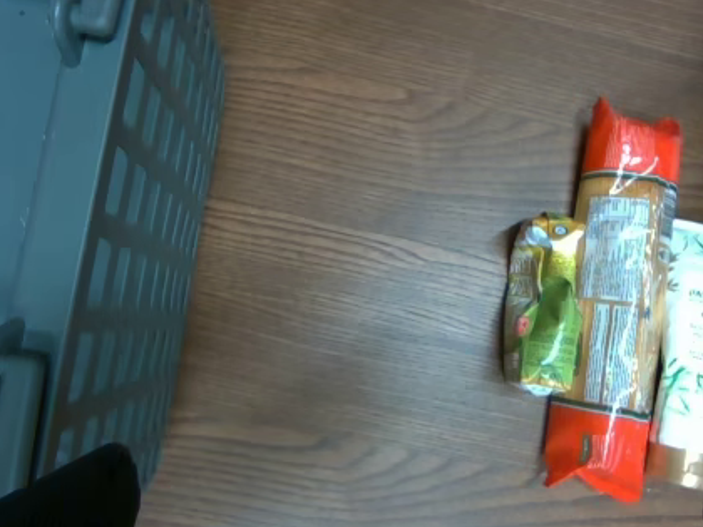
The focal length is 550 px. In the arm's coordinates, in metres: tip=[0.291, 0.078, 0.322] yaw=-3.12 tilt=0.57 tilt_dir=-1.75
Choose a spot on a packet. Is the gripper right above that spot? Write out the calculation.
Packet: at (543, 317)
Spot straight below the gripper: (359, 370)
Offset right in the image ≈ 0.128 m
Offset up in the image ≈ 0.040 m
Image right, in the arm's axes = (cos(yaw), sin(yaw)) = (cos(-3.12), sin(-3.12)) = (-1.000, -0.022)
Image up, in the arm's axes = (-sin(yaw), cos(yaw)) = (0.022, -1.000)
Move = offset right × image right + offset up × image up = 0.128 × (-1.000, -0.022) + 0.040 × (0.022, -1.000) = (-0.127, -0.043) m
New position = tip + move = (0.291, 0.078) + (-0.127, -0.043) = (0.164, 0.035) m
Distance to move = √((-0.127)² + (-0.043)²) = 0.134 m
Lined up (within 0.02 m)? 0.134 ≥ 0.02, so no
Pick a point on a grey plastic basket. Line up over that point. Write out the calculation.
Grey plastic basket: at (94, 199)
Spot straight below the gripper: (359, 370)
Offset right in the image ≈ -0.098 m
Offset up in the image ≈ 0.070 m
Image right, in the arm's axes = (cos(yaw), sin(yaw)) = (cos(-3.12), sin(-3.12)) = (-1.000, -0.022)
Image up, in the arm's axes = (-sin(yaw), cos(yaw)) = (0.022, -1.000)
Move = offset right × image right + offset up × image up = -0.098 × (-1.000, -0.022) + 0.070 × (0.022, -1.000) = (0.100, -0.068) m
New position = tip + move = (0.291, 0.078) + (0.100, -0.068) = (0.391, 0.010) m
Distance to move = √(0.100² + (-0.068)²) = 0.121 m
Lined up before moving (within 0.02 m)? 0.121 ≥ 0.02, so no
